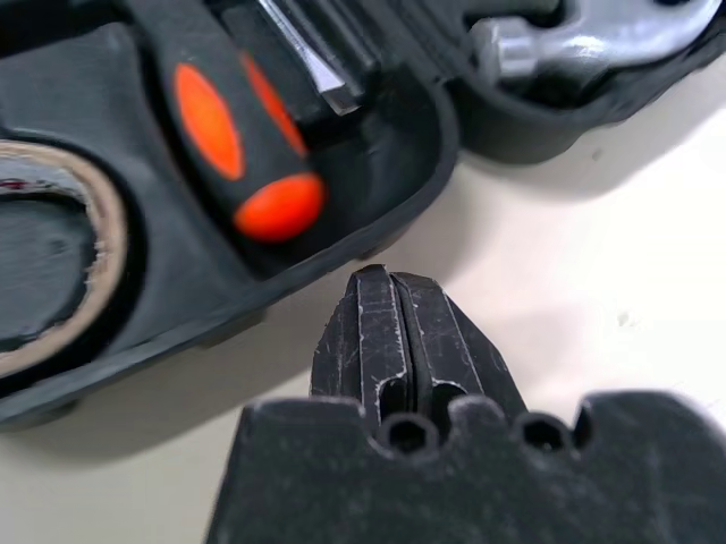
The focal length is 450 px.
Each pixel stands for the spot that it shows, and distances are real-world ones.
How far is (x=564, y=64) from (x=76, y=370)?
5.77 inches

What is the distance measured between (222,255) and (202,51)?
56mm

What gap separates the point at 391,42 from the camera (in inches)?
4.77

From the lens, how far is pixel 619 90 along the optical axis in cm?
12.5

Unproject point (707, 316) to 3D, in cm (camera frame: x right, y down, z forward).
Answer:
(10.1, 1.5, 13.0)

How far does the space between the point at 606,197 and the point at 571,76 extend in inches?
1.50

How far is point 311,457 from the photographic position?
0.054 meters

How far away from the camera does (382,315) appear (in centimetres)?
8.0

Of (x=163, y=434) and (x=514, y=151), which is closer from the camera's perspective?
(x=163, y=434)

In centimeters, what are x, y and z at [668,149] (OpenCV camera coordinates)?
(10.3, -3.9, 14.9)

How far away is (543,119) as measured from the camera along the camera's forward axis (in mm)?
118

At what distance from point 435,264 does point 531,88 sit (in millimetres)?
60

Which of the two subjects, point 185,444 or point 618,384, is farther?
point 618,384

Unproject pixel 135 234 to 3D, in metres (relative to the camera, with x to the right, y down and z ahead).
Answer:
(-0.047, -0.007, 0.095)

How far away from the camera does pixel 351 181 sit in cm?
12.7

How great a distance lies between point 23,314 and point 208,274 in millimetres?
38

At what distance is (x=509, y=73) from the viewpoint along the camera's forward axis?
0.130m

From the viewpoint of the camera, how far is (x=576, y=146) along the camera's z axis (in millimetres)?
145

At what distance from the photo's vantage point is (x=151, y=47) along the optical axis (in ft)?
0.371

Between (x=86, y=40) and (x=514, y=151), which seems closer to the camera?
(x=86, y=40)

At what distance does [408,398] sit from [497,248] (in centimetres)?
7.2
